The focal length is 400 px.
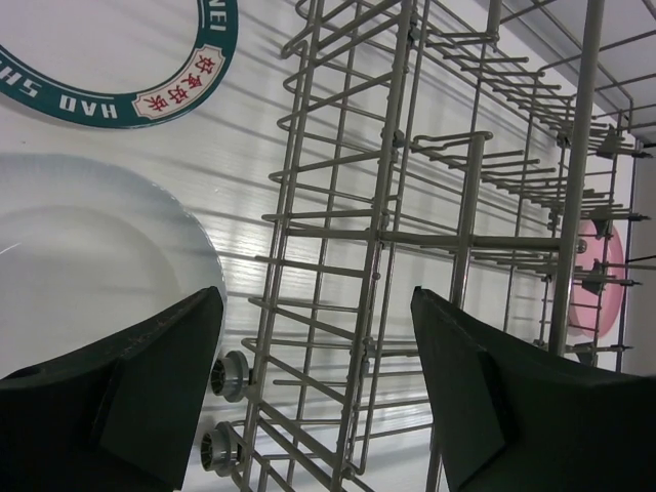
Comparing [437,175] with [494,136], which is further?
[494,136]

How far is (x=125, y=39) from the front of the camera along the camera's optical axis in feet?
0.85

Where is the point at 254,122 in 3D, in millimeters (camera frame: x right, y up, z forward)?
(-61, 98, 316)

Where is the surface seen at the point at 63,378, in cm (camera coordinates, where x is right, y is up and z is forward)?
(-4.5, -2.2, 6.7)

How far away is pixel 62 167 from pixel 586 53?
270mm

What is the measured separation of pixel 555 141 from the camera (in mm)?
593

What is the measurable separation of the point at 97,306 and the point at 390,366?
27.0cm

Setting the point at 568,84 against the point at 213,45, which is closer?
the point at 213,45

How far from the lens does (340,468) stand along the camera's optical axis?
0.582 feet

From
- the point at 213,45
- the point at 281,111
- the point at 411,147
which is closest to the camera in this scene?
the point at 213,45

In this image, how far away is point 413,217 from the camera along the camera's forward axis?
1.354ft

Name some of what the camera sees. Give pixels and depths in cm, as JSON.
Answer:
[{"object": "white plate", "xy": [92, 246], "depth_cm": 25.1}]

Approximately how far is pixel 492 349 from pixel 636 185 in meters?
1.13

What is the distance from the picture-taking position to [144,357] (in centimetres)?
8.8

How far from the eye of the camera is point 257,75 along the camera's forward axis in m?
0.32

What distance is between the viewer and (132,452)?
0.272 ft

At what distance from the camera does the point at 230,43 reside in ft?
0.96

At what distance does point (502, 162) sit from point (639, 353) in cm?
72.0
